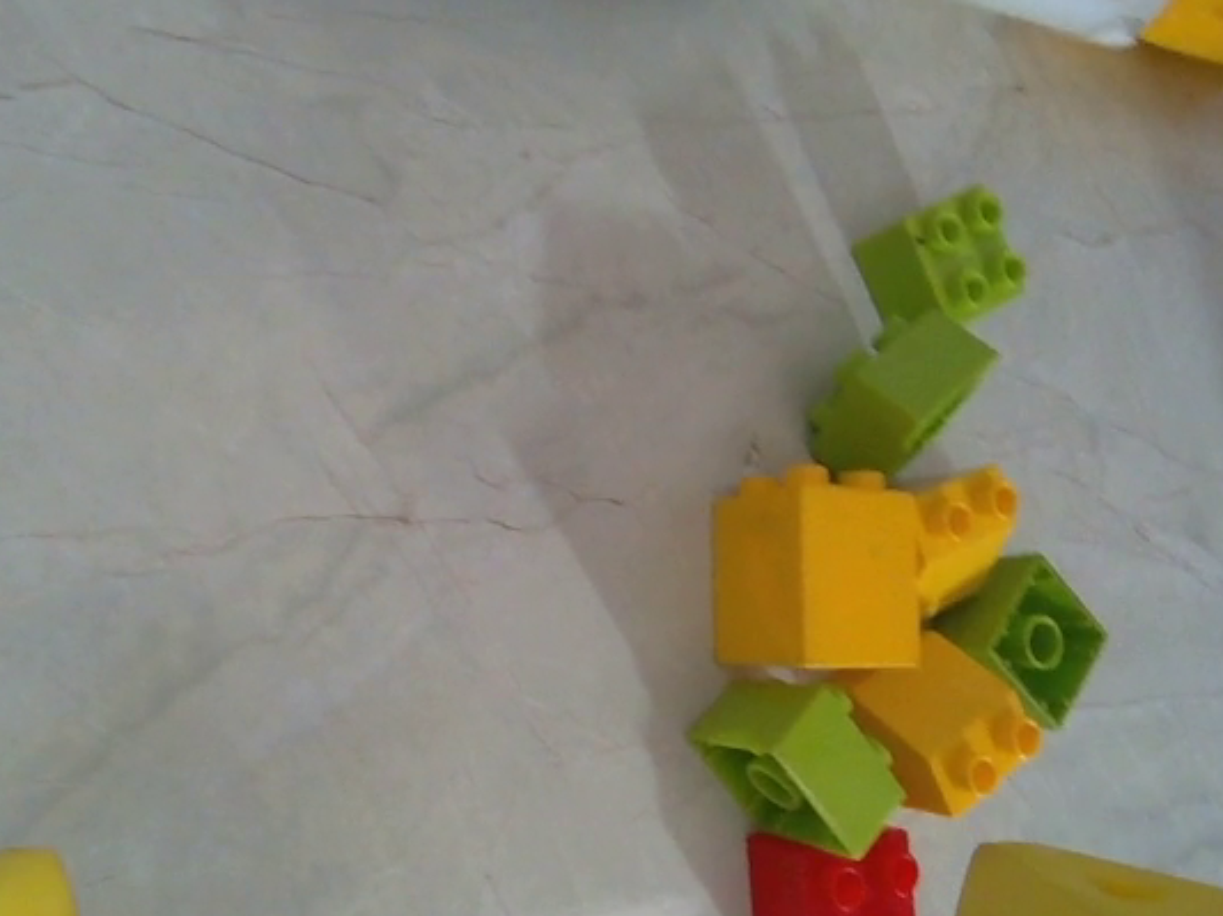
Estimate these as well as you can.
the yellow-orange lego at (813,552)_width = 0.042 m
